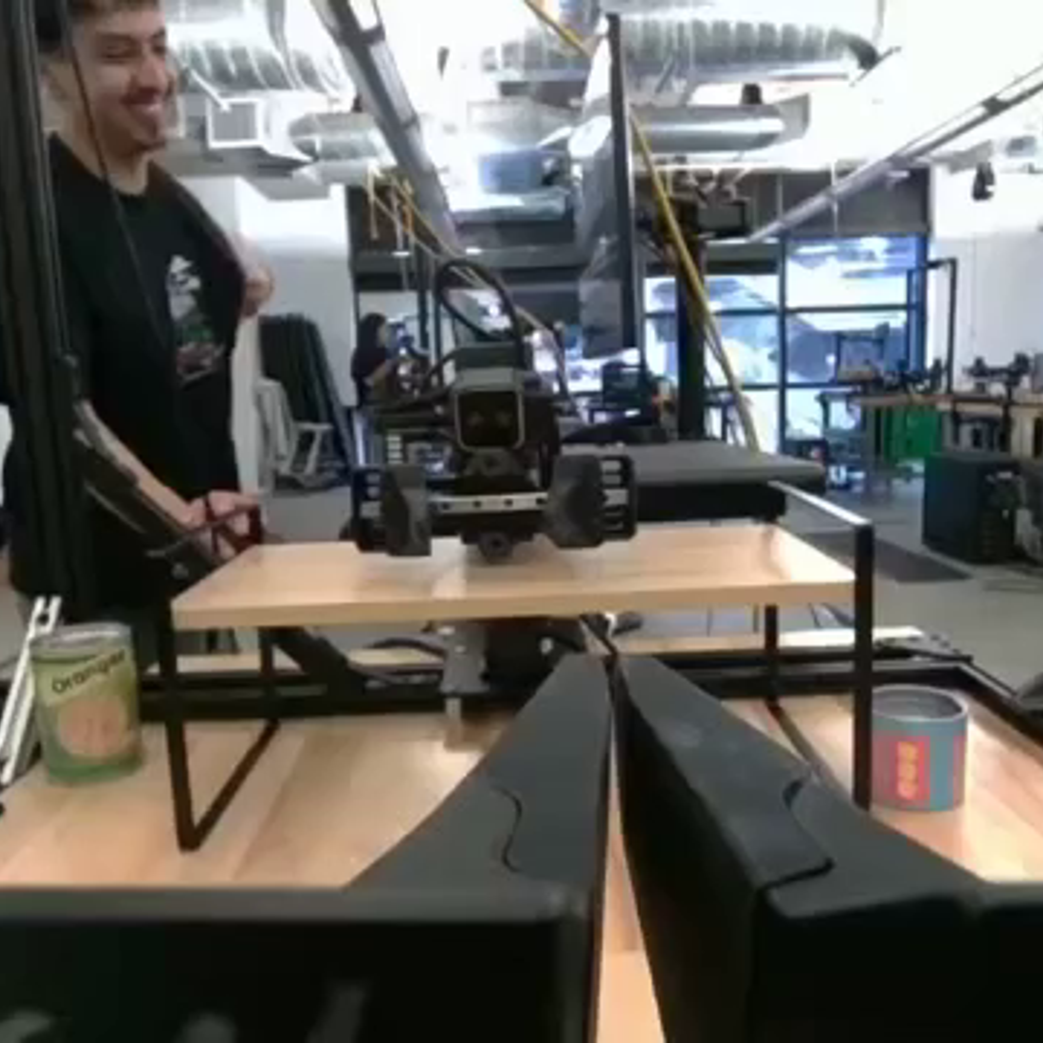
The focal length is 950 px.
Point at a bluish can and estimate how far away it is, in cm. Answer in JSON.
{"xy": [919, 714], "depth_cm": 58.5}
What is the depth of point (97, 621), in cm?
76.0
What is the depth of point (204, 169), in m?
5.34
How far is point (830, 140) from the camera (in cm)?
523.8
